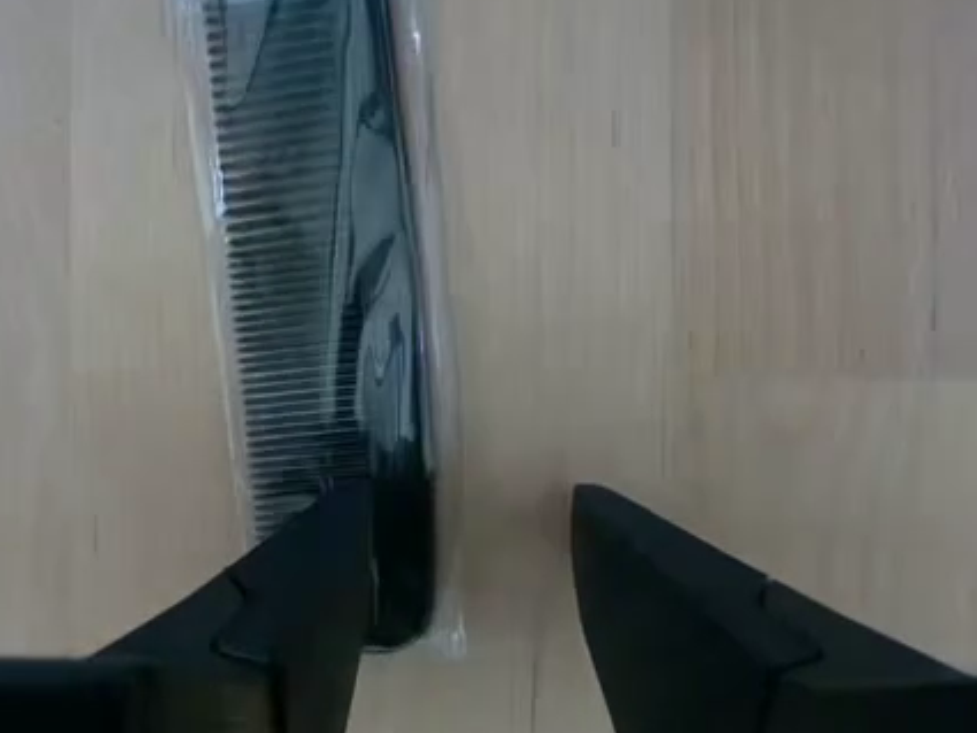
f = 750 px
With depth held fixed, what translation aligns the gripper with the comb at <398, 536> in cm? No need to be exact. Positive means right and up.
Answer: [-1, +0]
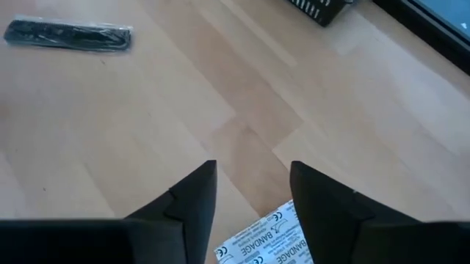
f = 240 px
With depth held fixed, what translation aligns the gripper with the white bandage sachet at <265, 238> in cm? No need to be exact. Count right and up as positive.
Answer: [+2, -10]
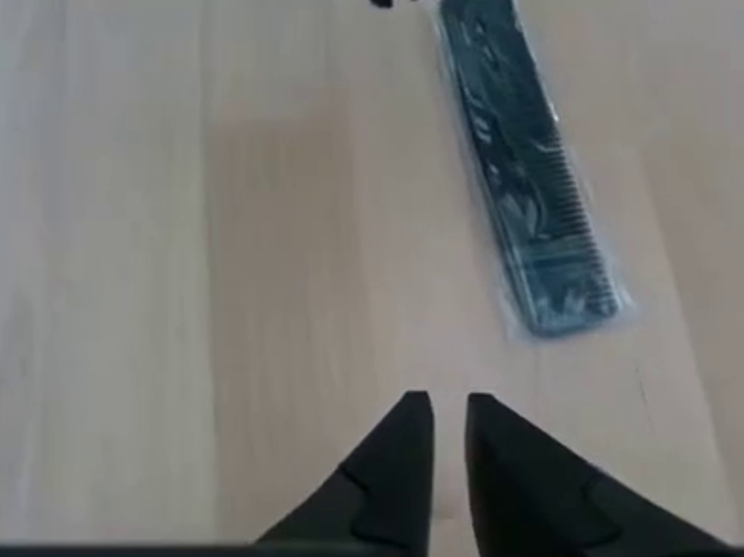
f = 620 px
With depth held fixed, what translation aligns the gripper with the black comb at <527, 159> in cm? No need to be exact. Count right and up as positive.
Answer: [+3, +3]
